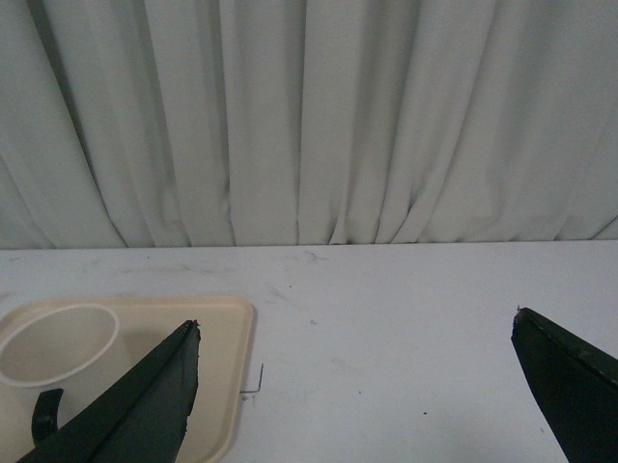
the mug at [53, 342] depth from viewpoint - 36.8 centimetres
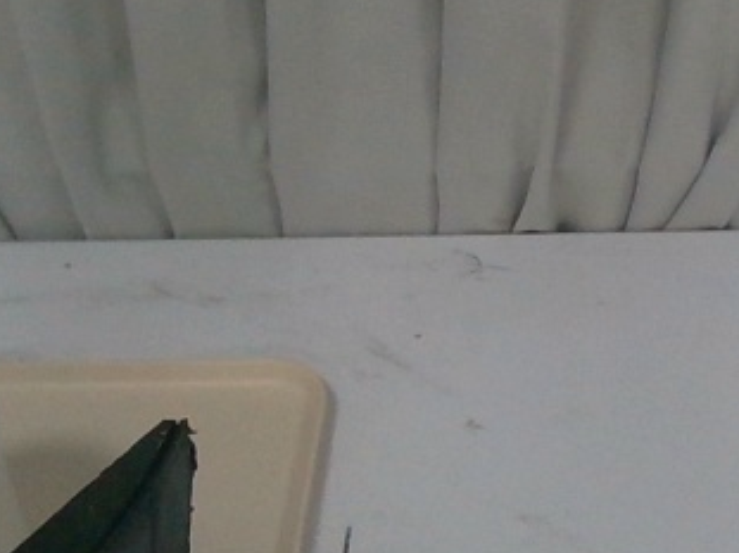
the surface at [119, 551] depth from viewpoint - 8.5 centimetres
